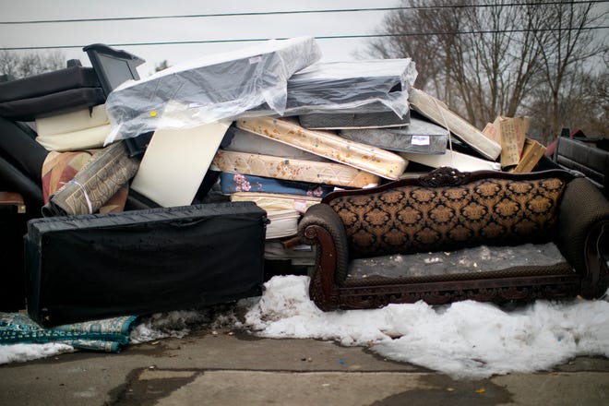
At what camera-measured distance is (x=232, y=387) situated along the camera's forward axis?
2945mm

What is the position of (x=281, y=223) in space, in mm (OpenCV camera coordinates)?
(-184, 169, 4633)

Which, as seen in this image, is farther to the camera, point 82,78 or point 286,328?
point 82,78

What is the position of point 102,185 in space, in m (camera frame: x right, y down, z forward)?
(-1.57, -0.13, 4.43)

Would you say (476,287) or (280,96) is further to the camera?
(280,96)

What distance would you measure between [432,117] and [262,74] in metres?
1.52

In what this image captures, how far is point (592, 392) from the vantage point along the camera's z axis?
2.66m

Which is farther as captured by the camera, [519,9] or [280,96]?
[519,9]

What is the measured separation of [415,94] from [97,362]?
3.32 meters

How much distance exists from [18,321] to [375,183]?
9.11ft

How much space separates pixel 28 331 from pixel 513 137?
13.3 ft

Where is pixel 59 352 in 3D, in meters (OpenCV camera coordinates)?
(-1.51, 0.93, 3.51)

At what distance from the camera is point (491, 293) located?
3668 millimetres

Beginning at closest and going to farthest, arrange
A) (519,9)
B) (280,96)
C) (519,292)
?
(519,292) < (280,96) < (519,9)

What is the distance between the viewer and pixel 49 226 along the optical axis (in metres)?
3.55

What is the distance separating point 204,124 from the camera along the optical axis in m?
4.64

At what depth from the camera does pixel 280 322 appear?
3.87 m

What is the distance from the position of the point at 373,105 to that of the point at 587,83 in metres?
16.9

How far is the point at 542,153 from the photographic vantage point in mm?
4840

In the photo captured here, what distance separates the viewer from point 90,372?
320 centimetres

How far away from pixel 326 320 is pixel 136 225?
140 centimetres

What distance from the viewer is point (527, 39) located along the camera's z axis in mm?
20562

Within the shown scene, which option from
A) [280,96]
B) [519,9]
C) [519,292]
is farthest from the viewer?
[519,9]
